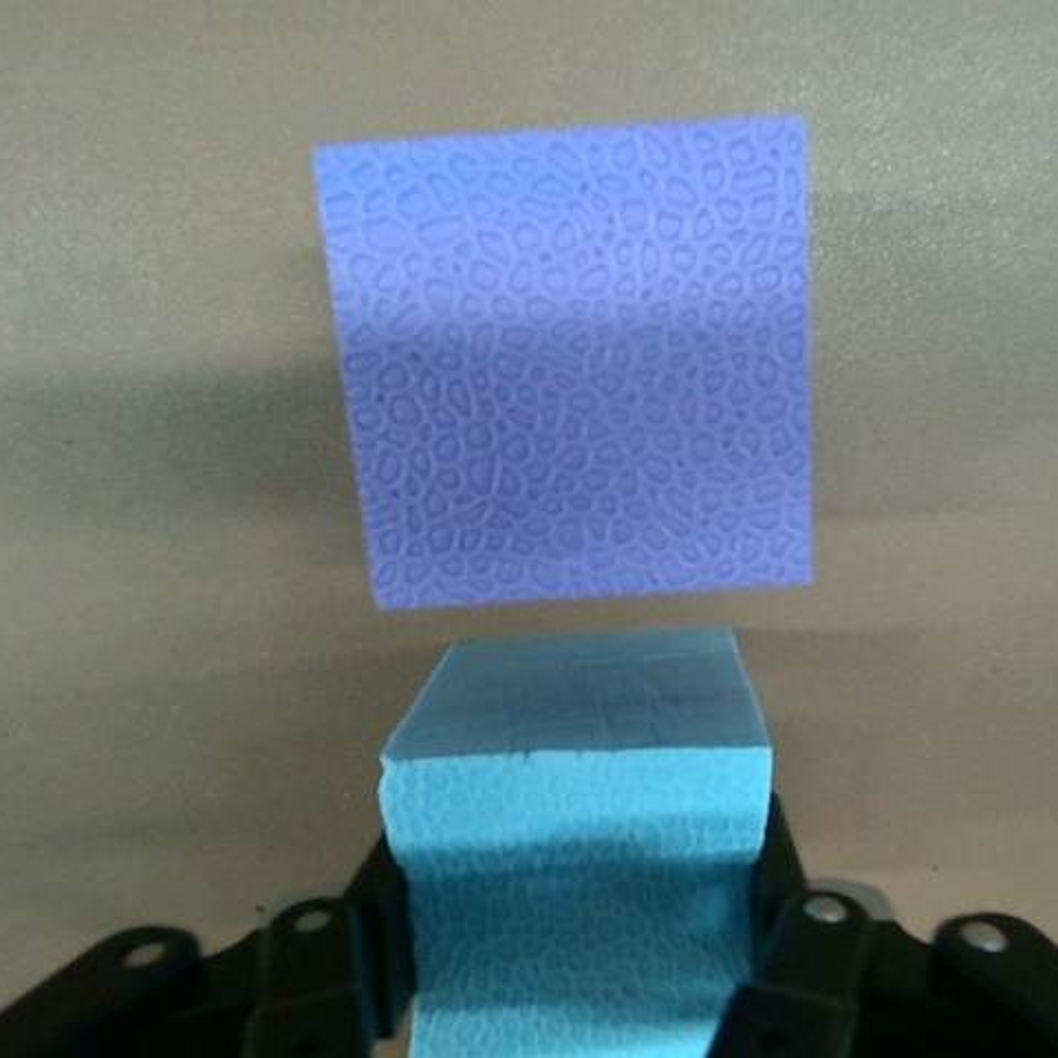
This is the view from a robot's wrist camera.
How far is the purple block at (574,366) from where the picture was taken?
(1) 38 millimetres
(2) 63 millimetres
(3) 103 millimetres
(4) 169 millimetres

3

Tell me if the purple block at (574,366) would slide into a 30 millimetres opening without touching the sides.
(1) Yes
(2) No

2

